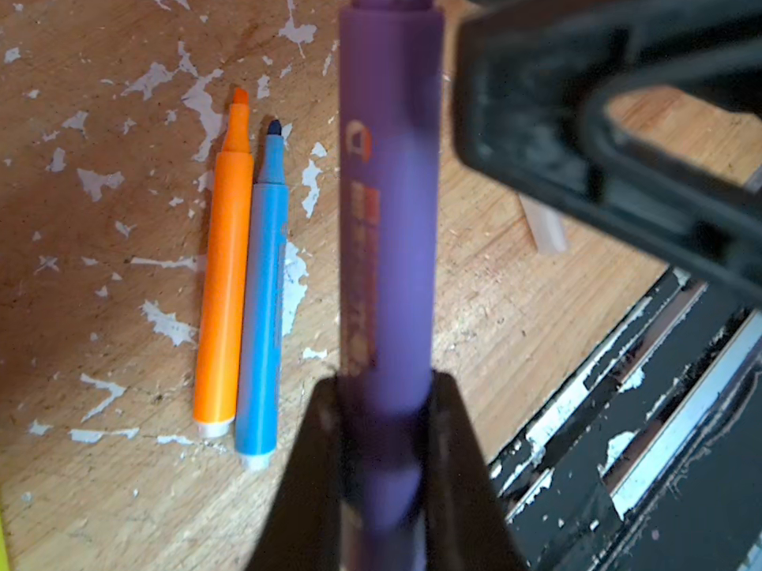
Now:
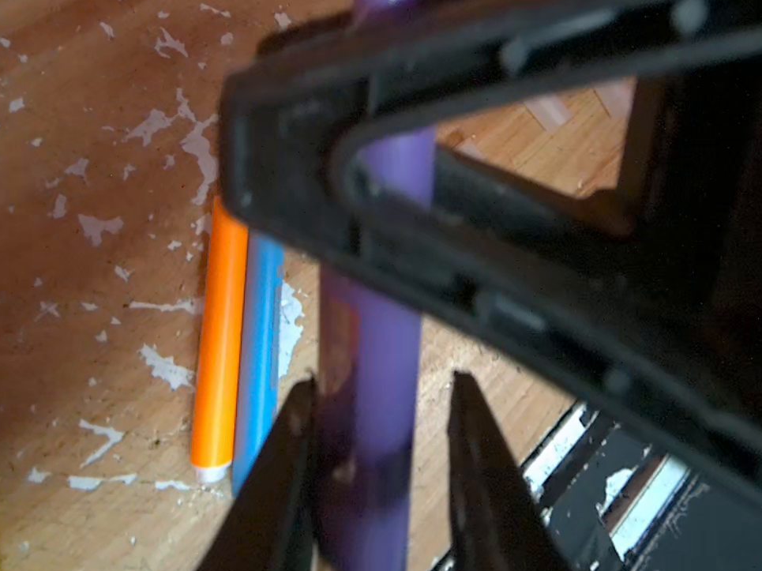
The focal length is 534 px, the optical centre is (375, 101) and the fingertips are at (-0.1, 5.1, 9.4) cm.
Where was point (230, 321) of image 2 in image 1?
[233, 279]
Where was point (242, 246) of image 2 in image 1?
[246, 204]
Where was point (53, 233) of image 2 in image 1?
[51, 187]
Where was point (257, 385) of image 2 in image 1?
[261, 343]
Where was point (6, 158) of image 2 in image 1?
[2, 109]
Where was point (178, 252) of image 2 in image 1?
[179, 208]
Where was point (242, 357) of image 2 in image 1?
[245, 315]
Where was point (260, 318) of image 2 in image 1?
[264, 277]
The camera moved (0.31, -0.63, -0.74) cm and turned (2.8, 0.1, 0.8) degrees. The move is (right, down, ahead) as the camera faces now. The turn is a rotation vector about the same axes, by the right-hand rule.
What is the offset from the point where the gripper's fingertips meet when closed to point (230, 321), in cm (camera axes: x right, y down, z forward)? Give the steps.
Match in image 1: (233, 279)
Lens distortion: small, but non-square pixels can throw off triangulation
Estimated depth ≈ 21.2 cm
Right of the camera ≈ -5.8 cm
Down from the camera ≈ 8.2 cm
Offset = (right, down, depth) − fingertips = (-5.8, 8.2, 21.2) − (-0.1, 5.1, 9.4) = (-5.7, 3.1, 11.8) cm
Would closing now pinch that exact spot? no
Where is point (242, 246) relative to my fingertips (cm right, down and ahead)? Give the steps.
Match in image 1: (246, 204)
Lens distortion: small, but non-square pixels can throw off triangulation
Estimated depth ≈ 22.2 cm
Right of the camera ≈ -5.5 cm
Down from the camera ≈ 5.6 cm
Offset = (right, down, depth) − fingertips = (-5.5, 5.6, 22.2) − (-0.1, 5.1, 9.4) = (-5.4, 0.5, 12.8) cm
Would closing now pinch that exact spot? no
